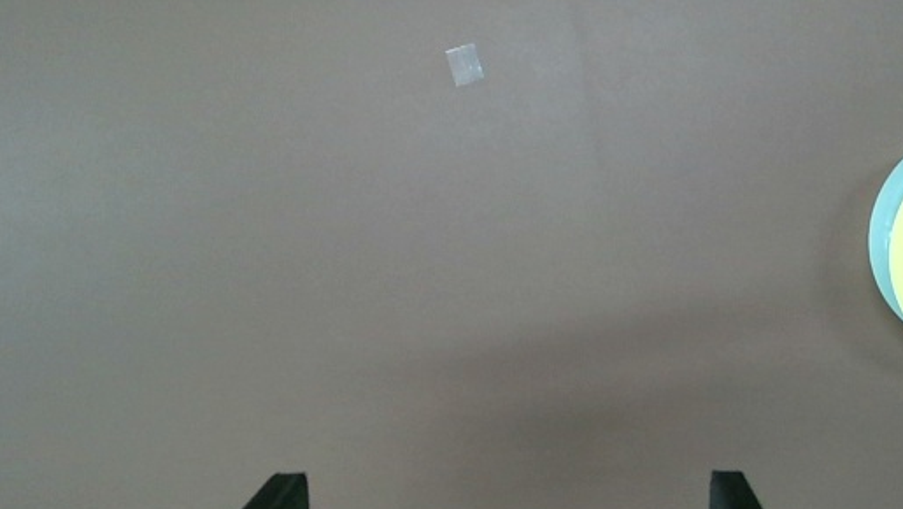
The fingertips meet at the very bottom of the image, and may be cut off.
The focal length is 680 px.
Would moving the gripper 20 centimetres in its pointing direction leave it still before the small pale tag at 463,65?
Yes.

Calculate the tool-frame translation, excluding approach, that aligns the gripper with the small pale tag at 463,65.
Left by 6.1 centimetres, up by 16.0 centimetres.

